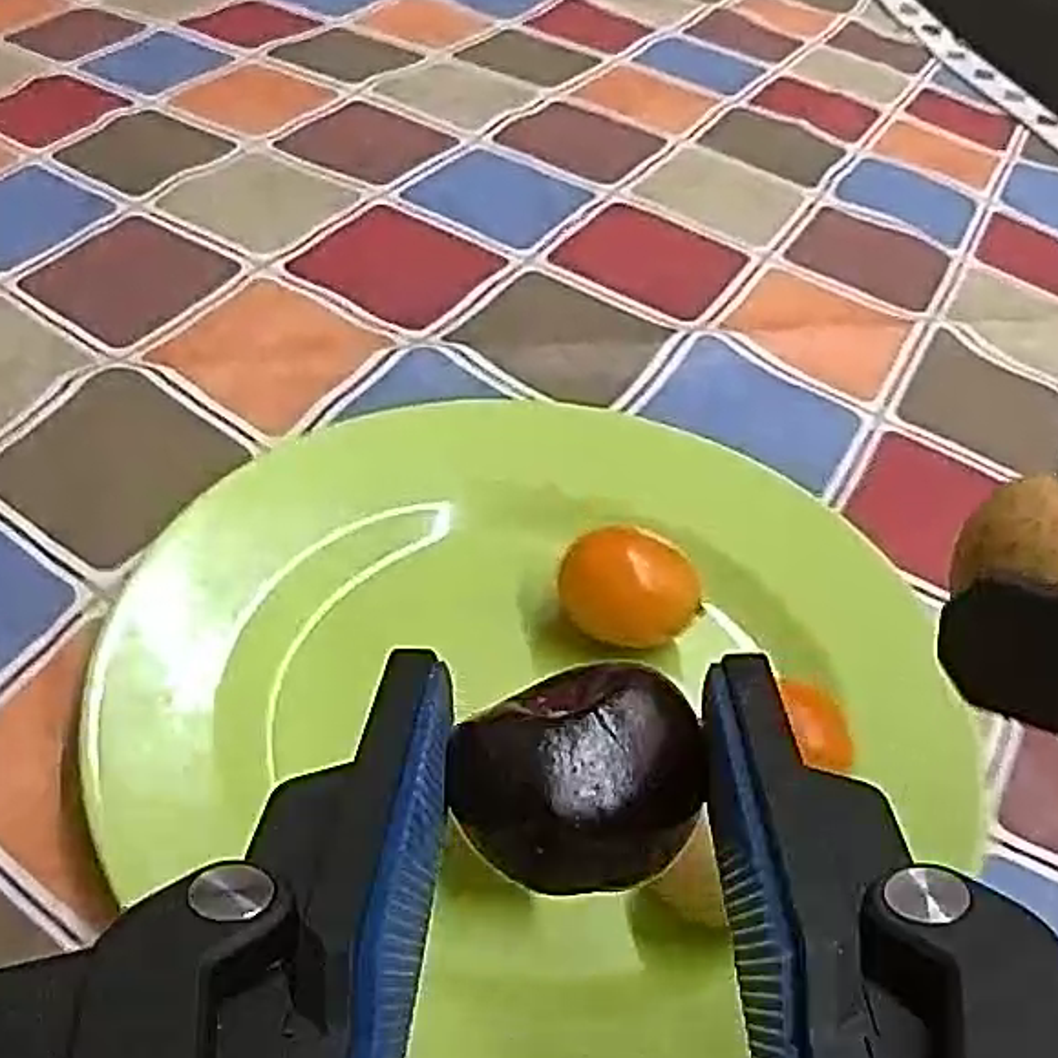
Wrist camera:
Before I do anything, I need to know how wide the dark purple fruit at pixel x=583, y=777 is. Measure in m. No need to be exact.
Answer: 0.03 meters
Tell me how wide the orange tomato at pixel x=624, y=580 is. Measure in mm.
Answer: 36 millimeters
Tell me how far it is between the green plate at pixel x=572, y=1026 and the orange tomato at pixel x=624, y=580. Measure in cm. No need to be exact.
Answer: 11 centimeters
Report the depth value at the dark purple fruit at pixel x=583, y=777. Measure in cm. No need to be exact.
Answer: 11 centimeters
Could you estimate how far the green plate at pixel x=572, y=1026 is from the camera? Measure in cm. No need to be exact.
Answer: 20 centimeters
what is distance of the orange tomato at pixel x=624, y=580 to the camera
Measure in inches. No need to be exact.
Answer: 11 inches
